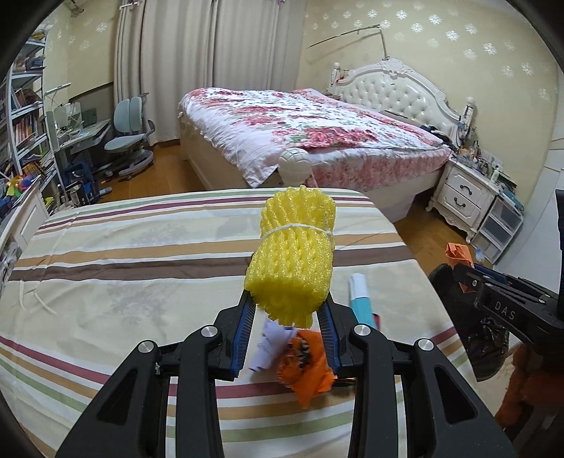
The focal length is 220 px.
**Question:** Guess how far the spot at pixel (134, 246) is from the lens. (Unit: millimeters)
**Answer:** 256 mm

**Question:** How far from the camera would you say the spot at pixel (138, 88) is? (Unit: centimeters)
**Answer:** 158.2 cm

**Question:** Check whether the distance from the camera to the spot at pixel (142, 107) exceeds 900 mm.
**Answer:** Yes

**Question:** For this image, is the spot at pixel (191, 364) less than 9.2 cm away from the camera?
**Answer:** Yes

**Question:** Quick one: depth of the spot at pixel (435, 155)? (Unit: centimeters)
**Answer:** 117.4 cm

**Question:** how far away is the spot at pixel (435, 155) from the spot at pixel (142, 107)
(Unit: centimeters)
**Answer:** 270.4 cm

